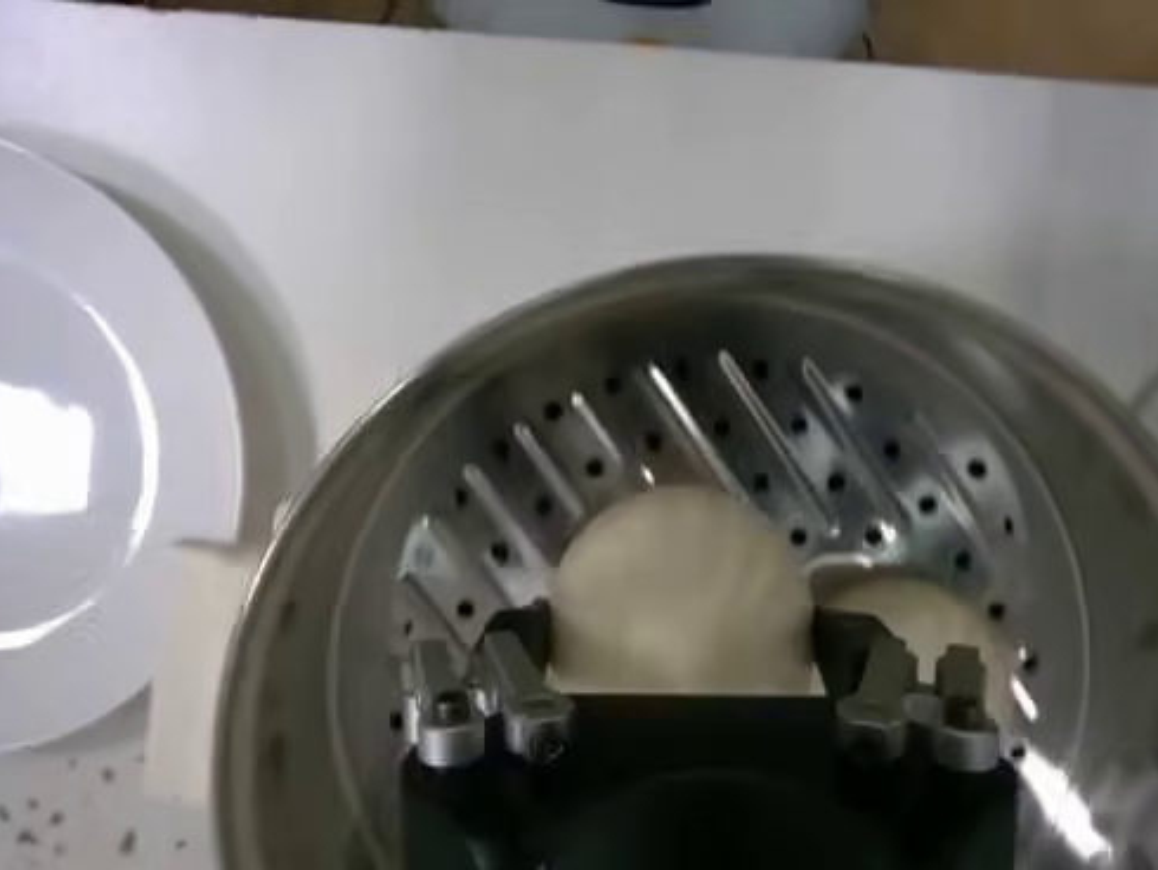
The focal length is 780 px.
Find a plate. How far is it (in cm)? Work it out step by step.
Position in the image: (60, 436)
Edge pixels: (60, 171), (60, 734)
Apparent span = 734 - 171 = 563 px
True span ≈ 29.5 cm
Distance from the camera = focal length × true span / apparent span = 780 × 29.5 / 563 = 40.9 cm
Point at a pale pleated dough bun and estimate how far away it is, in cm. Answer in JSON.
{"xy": [679, 587], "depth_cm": 21.4}
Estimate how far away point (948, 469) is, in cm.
28.4
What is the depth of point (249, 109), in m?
0.401
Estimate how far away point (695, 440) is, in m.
0.281
